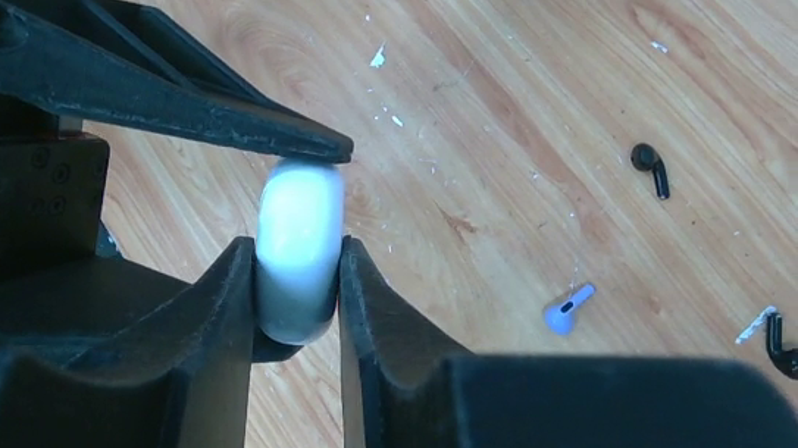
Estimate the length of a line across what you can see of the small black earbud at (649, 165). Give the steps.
Physical size ≈ 3.0 cm
Edges: (634, 146), (669, 190)
Apparent size = √((669 - 634)² + (190 - 146)²) = 56 px
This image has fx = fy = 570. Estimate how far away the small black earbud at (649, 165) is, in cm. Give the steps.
Distance from the camera = focal length · physical size / apparent size = 570 · 3.0 / 56 = 30.5 cm
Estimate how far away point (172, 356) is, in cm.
7.6
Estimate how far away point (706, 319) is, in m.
0.301
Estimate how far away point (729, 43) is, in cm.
30.7
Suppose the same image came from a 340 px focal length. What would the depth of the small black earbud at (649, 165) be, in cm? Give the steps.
Distance from the camera = focal length · physical size / apparent size = 340 · 3.0 / 56 = 18.2 cm
